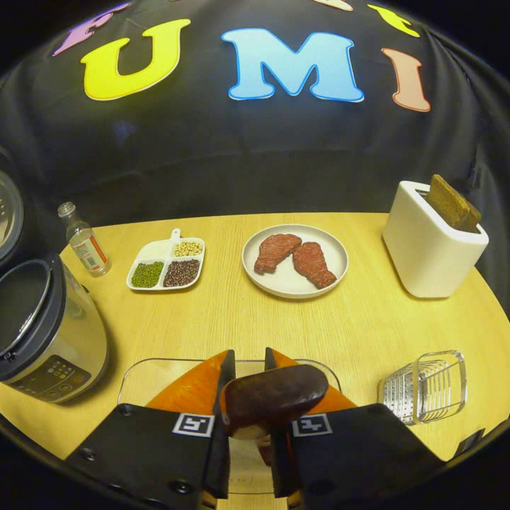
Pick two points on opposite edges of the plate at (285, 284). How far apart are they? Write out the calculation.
Real size ≈ 20.6 cm
Edges: (243, 261), (348, 261)
Size in pixels = 348 − 243 = 105 px
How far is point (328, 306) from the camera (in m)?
0.356
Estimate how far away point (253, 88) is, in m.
0.401
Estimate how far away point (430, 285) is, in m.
0.297
